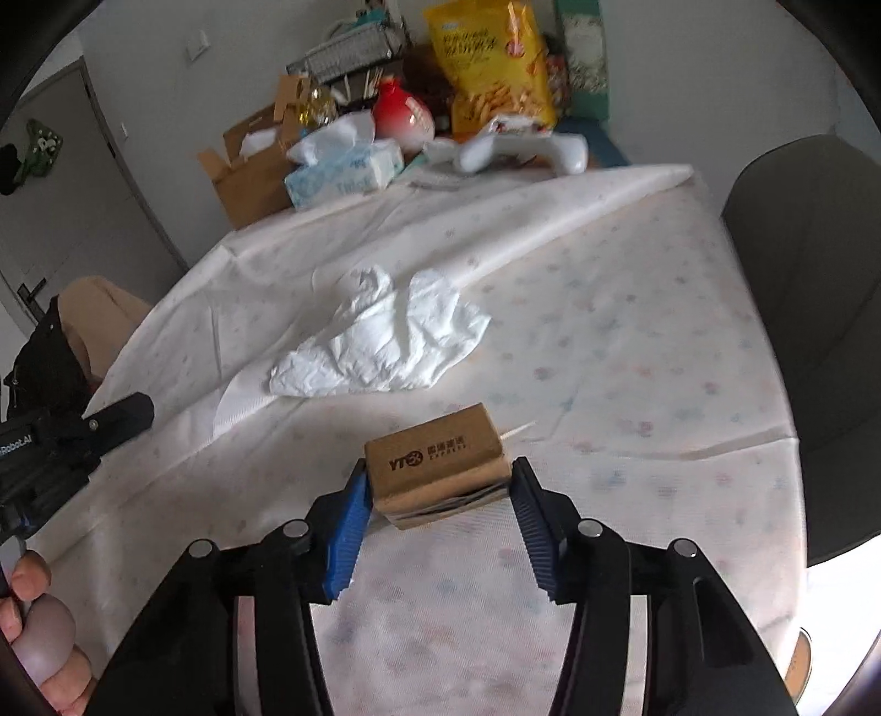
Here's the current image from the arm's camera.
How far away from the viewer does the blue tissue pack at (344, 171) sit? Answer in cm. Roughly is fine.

34cm.

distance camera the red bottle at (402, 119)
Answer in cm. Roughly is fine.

39cm.

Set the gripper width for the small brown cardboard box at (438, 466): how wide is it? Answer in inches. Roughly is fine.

2in.

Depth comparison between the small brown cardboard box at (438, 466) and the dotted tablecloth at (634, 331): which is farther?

The dotted tablecloth.

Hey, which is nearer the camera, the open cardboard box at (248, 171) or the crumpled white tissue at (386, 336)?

The crumpled white tissue.

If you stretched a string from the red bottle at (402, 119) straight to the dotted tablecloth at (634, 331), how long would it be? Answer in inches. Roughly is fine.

18in.

